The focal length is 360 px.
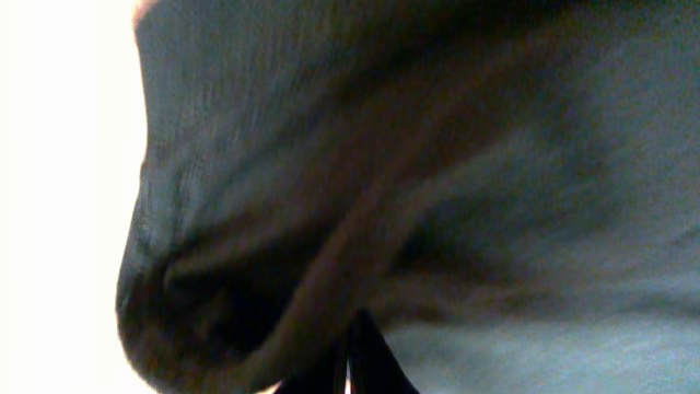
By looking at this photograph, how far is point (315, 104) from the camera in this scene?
7.8cm

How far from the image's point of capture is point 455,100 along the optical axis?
81mm

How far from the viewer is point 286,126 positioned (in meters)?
0.080

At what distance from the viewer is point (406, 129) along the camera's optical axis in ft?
0.274

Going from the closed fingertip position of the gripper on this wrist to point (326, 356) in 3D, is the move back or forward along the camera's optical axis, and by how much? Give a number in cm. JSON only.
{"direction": "back", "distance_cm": 2.9}

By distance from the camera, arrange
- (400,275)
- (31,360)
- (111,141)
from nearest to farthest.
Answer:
(111,141), (400,275), (31,360)

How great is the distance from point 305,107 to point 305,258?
41mm

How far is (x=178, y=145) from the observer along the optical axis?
8.0 cm

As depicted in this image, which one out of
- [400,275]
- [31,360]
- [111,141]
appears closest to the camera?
[111,141]

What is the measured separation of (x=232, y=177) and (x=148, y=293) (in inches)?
1.83

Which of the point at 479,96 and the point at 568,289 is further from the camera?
the point at 568,289

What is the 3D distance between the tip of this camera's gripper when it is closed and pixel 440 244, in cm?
3.3

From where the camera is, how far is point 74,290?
107 millimetres

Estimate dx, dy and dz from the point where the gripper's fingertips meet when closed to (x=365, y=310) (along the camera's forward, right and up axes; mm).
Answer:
(6, 5, 2)

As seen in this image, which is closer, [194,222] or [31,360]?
[194,222]

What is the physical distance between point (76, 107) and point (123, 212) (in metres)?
0.027

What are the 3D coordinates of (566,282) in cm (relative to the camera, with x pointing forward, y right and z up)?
(10.3, 6.3, -2.5)

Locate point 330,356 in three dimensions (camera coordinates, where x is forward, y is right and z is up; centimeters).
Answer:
(6.6, -0.4, -3.0)

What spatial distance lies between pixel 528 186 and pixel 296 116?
0.061 meters

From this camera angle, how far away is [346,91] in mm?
77

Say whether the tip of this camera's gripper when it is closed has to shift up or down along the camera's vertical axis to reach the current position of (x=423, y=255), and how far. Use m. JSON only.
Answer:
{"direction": "up", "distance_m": 0.018}

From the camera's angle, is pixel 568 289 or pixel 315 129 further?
pixel 568 289

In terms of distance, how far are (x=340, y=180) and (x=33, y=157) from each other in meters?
0.071

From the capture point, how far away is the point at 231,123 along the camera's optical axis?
0.079 meters

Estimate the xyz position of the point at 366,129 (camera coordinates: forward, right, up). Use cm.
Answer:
(8.3, 0.4, 1.6)

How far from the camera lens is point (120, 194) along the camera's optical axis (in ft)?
0.277
